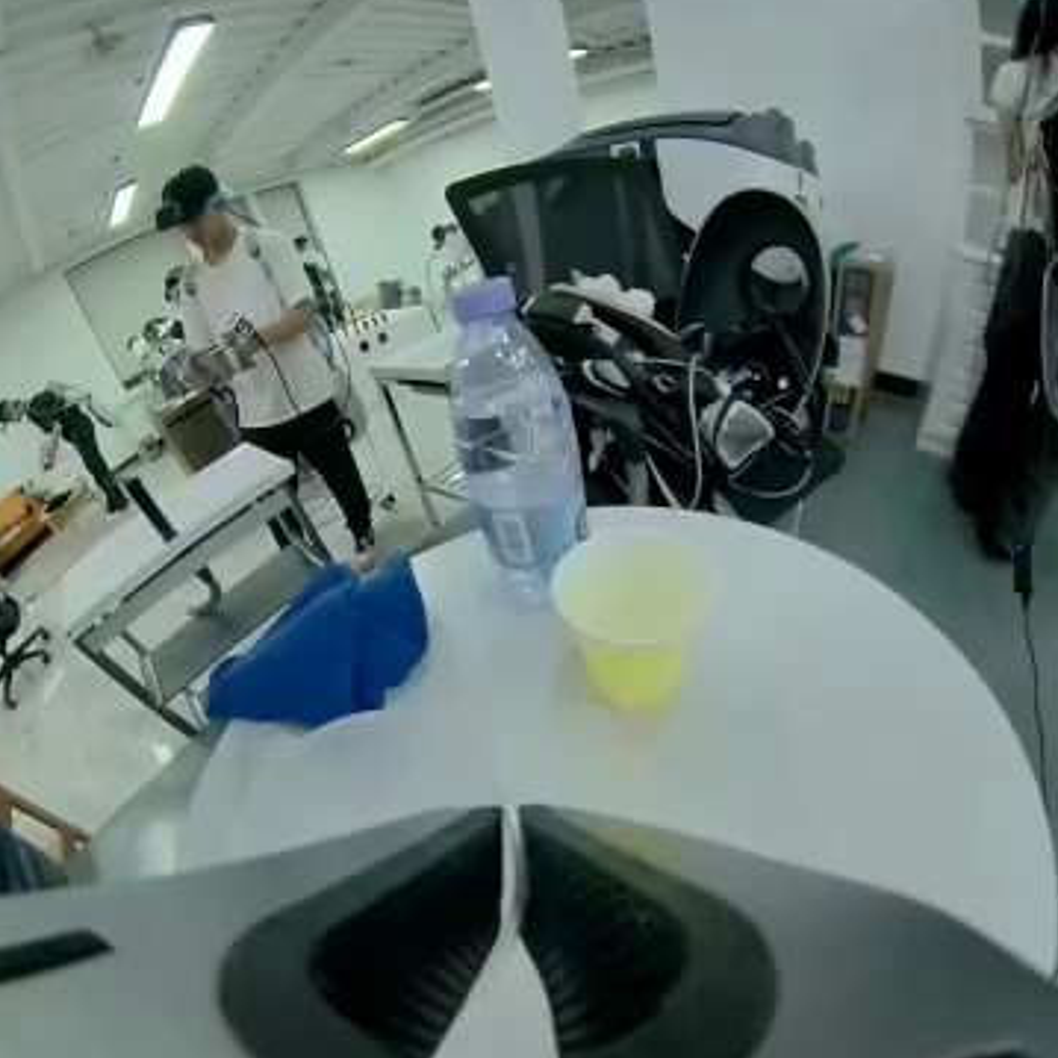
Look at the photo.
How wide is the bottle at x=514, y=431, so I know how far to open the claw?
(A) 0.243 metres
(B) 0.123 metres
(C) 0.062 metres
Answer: C
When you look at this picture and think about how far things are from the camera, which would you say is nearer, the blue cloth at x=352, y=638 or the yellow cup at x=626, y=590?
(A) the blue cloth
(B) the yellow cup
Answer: B
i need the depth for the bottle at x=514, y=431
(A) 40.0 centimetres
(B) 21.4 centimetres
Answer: B
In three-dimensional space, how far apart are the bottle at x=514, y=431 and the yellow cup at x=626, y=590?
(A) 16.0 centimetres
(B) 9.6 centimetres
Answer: B
